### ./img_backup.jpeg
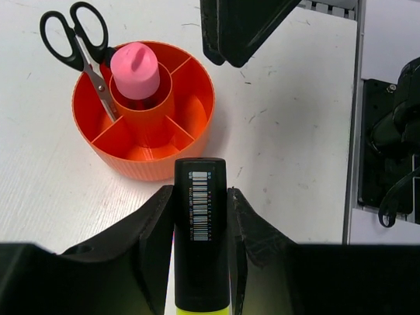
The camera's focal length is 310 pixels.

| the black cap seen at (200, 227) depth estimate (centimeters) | 13.9 |
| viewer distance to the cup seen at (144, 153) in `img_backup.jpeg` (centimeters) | 37.9 |
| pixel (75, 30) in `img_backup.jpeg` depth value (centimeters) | 31.3 |
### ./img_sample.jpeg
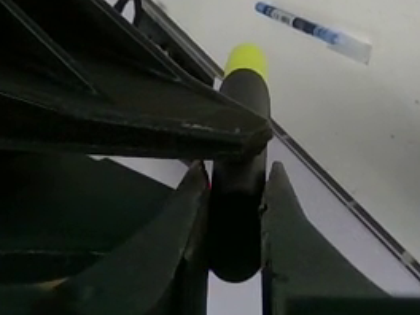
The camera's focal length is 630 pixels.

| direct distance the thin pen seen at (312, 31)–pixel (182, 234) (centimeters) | 40.9 |
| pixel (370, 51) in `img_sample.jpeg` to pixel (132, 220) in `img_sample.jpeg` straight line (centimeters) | 32.1 |
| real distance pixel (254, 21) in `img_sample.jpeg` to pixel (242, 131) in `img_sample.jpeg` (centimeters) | 43.9 |
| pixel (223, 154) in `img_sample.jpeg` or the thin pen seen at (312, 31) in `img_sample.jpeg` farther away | thin pen seen at (312, 31) in `img_sample.jpeg` |
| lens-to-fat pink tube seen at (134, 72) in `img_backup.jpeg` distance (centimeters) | 26.3 |
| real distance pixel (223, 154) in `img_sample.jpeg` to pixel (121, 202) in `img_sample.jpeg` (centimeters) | 3.6 |
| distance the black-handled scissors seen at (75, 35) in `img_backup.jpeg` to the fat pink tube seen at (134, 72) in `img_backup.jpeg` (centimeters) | 10.4 |
